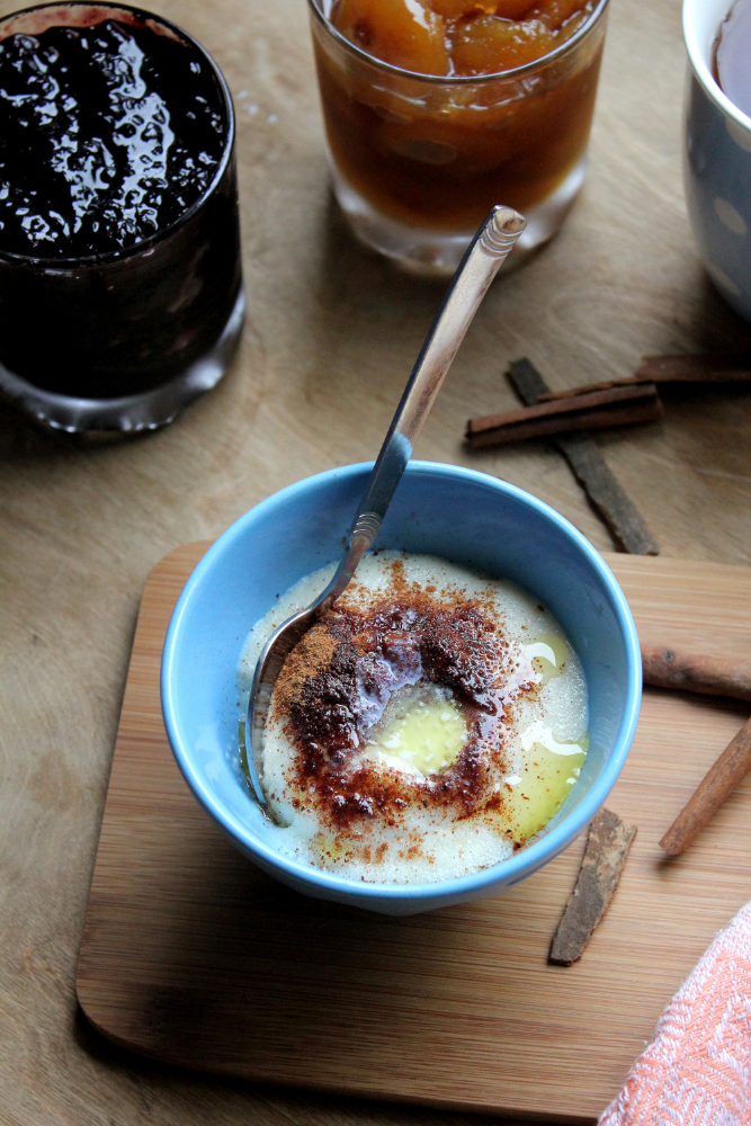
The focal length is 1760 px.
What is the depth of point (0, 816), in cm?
48.2
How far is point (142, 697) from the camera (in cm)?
48.2
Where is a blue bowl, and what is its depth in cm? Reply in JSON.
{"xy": [409, 526], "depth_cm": 46.5}
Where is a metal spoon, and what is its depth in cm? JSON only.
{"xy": [390, 455], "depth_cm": 44.1}
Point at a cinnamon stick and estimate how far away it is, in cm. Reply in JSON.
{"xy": [568, 414], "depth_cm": 52.8}
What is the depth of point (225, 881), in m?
0.458
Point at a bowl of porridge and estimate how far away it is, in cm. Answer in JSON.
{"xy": [405, 688], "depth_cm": 44.5}
